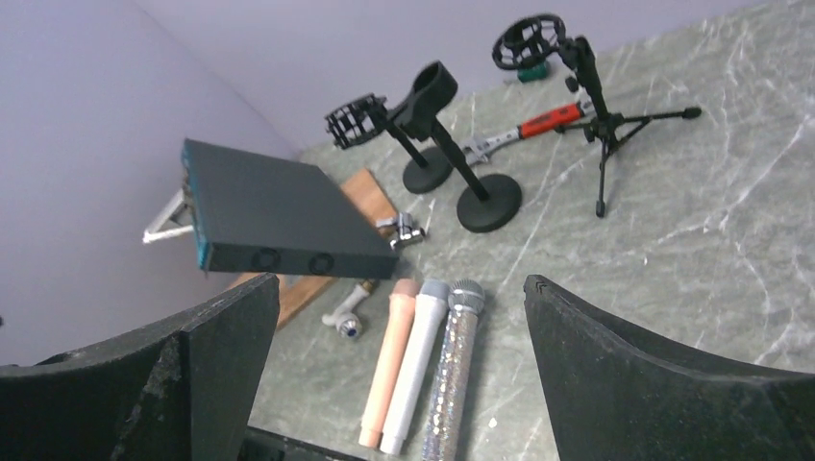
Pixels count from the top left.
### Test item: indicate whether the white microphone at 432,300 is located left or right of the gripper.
right

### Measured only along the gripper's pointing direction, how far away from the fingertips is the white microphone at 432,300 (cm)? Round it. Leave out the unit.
22

